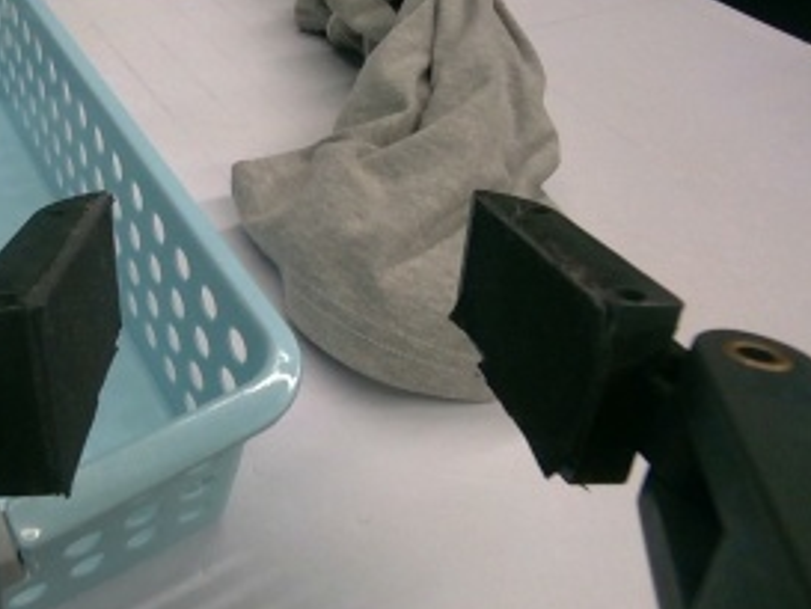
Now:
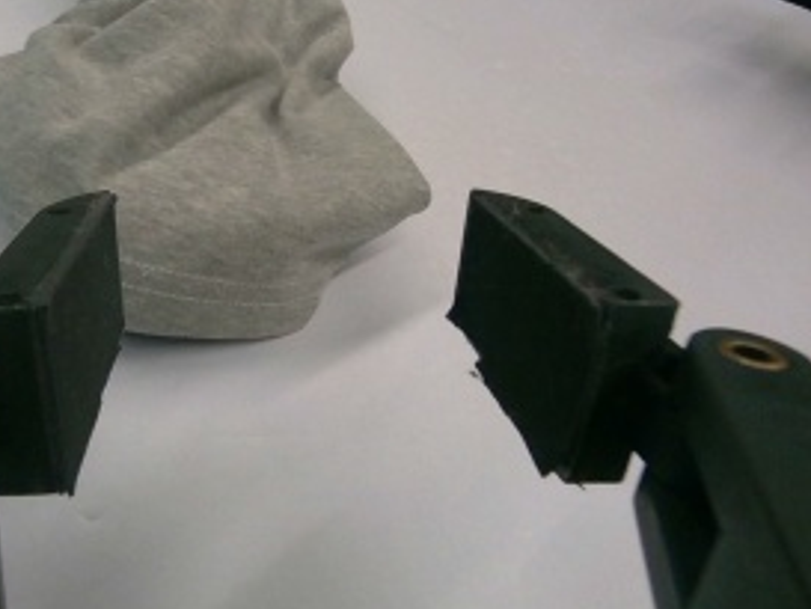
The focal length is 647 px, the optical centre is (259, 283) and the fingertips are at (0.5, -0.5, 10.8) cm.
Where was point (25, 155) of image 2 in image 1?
[325, 244]
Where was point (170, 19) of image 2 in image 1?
[438, 148]
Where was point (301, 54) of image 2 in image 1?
[520, 169]
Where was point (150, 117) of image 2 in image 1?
[423, 226]
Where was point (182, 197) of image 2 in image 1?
[444, 290]
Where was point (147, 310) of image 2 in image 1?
[406, 371]
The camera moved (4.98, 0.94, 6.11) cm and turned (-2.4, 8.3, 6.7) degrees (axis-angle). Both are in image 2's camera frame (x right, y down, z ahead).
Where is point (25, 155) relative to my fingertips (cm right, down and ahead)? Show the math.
Same point in image 1: (325, 244)
Lens distortion: small
Corrected for the turn = (325, 244) rotated by (2.4, -8.3, -6.7) degrees = (225, 215)
Disparity in x = 225 − 25 = 200 px
Pixels from centre = 225 − 259 = -34 px
Depth = (focal length × move right − pixels from centre × move ahead) / disparity = (647 × 4.98 − (-34) × 6.11) / 200 = (3222.06 − (-207.74)) / 200 = 3429.8 / 200 = 17.1 cm
Right of the camera = (x − centre x) × depth / focal length = (25 − 259) × 17.1 / 647 = -6.2 cm
Down from the camera = (y − centre y) × depth / focal length = (155 − 283) × 17.1 / 647 = -3.4 cm
Offset = (right, down, depth) − fingertips = (-6.2, -3.4, 17.1) − (0.5, -0.5, 10.8) = (-6.7, -2.9, 6.3) cm
Is that point where the fingertips would close? no
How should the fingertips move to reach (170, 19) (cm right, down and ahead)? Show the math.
Same point in image 1: (438, 148)
Lens distortion: small
Corrected for the turn = (438, 148) rotated by (2.4, -8.3, -6.7) degrees = (324, 109)
Disparity in x = 324 − 170 = 154 px
Pixels from centre = 324 − 259 = 65 px
Depth = (focal length × move right − pixels from centre × move ahead) / disparity = (647 × 4.98 − 65 × 6.11) / 154 = (3222.06 − 397.15) / 154 = 2824.91 / 154 = 18.3 cm
Right of the camera = (x − centre x) × depth / focal length = (170 − 259) × 18.3 / 647 = -2.5 cm
Down from the camera = (y − centre y) × depth / focal length = (19 − 283) × 18.3 / 647 = -7.5 cm
Offset = (right, down, depth) − fingertips = (-2.5, -7.5, 18.3) − (0.5, -0.5, 10.8) = (-3.0, -7.0, 7.5) cm
Is that point where the fingertips would close? no
